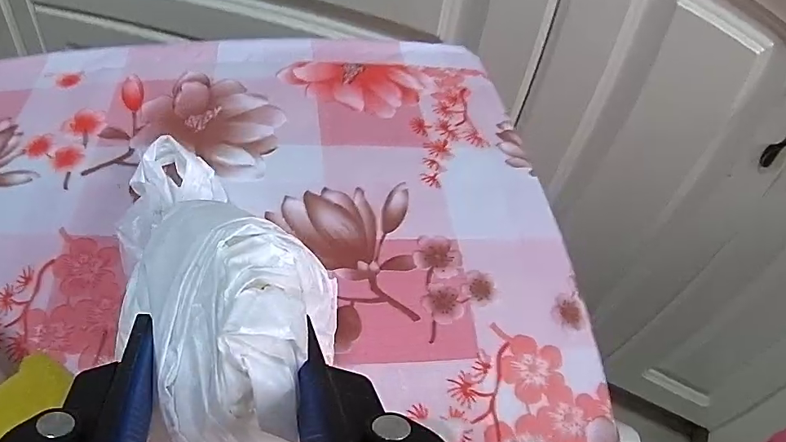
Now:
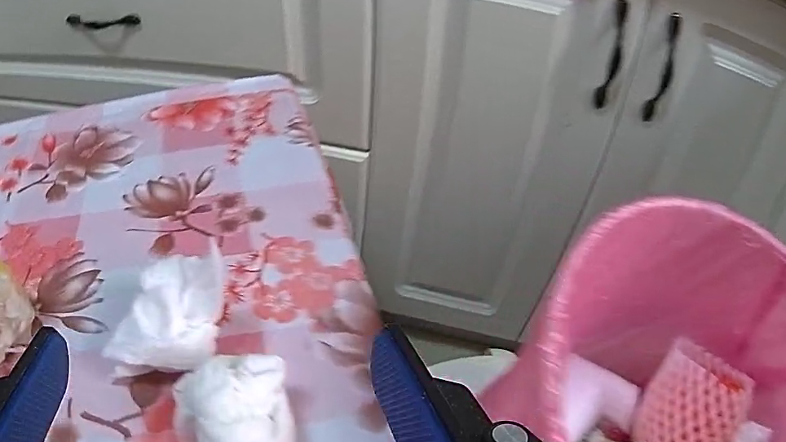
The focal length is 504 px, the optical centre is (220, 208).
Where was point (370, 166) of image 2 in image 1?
hidden
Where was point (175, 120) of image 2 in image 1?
[333, 90]
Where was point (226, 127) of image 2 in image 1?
[412, 118]
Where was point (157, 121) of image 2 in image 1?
[305, 86]
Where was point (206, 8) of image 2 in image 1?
out of view
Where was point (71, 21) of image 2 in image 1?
out of view
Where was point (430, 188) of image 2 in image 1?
[562, 203]
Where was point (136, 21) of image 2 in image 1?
out of view
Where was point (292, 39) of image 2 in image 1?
out of view
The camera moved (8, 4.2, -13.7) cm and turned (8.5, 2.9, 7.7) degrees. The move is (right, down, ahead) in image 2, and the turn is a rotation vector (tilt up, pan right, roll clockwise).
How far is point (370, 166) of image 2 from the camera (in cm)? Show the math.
Match in image 1: hidden, so can't triangulate
Estimated depth ≈ 63.8 cm
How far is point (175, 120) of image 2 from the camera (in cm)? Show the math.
Match in image 1: (333, 90)
Lens distortion: small
Without the rotation = (333, 90) rotated by (-8.5, -2.9, -7.7) degrees = (293, 155)
Disparity in x = 293 - 175 = 118 px
Pixels from centre = 293 - 220 = 73 px
Depth = (focal length × move right - pixels from centre × move ahead) / disparity = (504 × 8 - 73 × (-13.7)) / 118 = (4032 - (-1000.1)) / 118 = 5032.1 / 118 = 42.6 cm
